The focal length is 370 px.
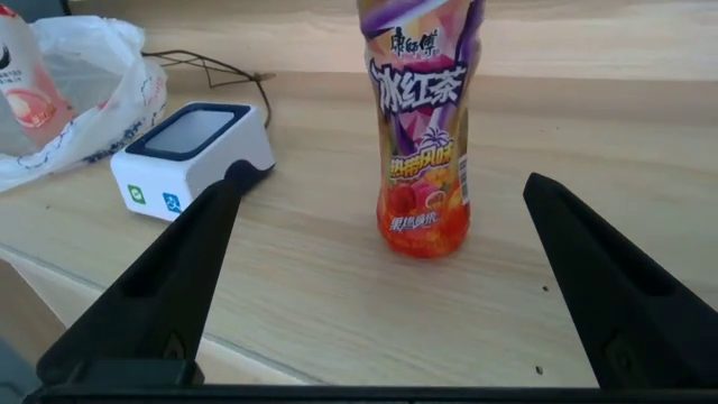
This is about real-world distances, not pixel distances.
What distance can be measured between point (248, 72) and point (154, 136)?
1.388 ft

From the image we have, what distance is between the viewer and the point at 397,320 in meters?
0.216

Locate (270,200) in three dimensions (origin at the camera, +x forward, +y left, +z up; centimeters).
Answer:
(33.3, 7.8, 0.0)

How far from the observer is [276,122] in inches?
18.98

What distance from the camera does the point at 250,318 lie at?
23.1 centimetres

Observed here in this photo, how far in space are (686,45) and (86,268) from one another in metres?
0.639

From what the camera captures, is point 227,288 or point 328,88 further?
point 328,88

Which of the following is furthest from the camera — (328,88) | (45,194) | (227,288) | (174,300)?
(328,88)

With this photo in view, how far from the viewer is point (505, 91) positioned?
45.9 cm

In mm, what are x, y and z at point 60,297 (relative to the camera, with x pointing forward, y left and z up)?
(317, 260, -85)

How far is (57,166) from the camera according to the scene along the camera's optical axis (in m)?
0.414

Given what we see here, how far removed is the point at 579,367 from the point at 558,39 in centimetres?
41.8

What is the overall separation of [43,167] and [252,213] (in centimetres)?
27.9

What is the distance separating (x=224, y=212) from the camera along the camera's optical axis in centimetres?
10.5

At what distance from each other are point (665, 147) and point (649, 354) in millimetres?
336

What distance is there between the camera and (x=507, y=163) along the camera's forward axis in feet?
1.076

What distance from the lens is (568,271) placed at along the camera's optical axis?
96mm

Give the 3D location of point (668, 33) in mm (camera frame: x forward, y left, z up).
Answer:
(413, -350, 189)

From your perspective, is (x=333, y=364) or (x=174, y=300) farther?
(x=333, y=364)

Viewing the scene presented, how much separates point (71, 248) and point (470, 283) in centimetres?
33.0

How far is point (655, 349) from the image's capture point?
0.067 m

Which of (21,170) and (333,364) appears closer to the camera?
(333,364)

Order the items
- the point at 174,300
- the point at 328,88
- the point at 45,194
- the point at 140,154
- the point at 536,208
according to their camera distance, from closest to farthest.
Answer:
the point at 174,300 → the point at 536,208 → the point at 140,154 → the point at 45,194 → the point at 328,88
